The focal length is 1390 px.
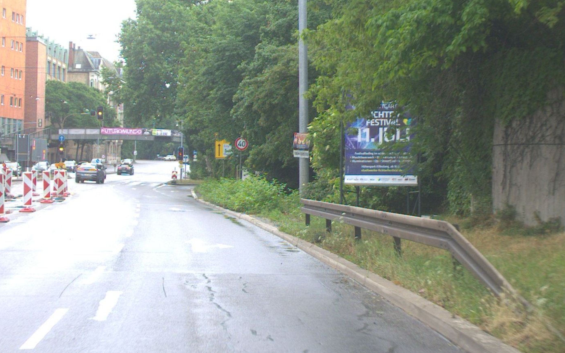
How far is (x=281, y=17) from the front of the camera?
202 ft

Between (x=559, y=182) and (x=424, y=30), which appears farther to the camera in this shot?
(x=559, y=182)

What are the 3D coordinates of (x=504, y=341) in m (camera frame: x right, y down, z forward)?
(1.77, 1.31, 11.16)

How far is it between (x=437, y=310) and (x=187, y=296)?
3292mm

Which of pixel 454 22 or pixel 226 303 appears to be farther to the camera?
pixel 454 22

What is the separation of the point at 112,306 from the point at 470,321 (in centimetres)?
382

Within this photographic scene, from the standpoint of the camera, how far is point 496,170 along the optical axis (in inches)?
1053

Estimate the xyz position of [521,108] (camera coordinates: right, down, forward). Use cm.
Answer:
(377, -107, 2204)

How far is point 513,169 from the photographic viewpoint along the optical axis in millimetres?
22623

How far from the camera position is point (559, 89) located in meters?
21.3

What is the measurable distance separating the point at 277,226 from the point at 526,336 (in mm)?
24392

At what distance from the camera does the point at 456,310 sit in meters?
13.5

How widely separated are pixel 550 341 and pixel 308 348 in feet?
6.47

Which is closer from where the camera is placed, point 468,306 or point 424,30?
point 468,306

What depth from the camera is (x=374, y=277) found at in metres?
17.9

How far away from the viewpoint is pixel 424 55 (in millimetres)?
19552

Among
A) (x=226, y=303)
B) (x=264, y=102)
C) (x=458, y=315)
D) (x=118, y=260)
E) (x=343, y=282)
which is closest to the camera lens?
(x=458, y=315)

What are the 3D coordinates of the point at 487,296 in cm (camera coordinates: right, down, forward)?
(192, 113, 1315)

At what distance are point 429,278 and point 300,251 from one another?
8609mm

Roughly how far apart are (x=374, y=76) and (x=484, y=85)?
1867 millimetres

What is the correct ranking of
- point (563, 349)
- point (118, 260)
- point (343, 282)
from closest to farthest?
point (563, 349)
point (343, 282)
point (118, 260)

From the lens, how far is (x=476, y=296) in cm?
1339

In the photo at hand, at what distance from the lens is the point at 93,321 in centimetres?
1303
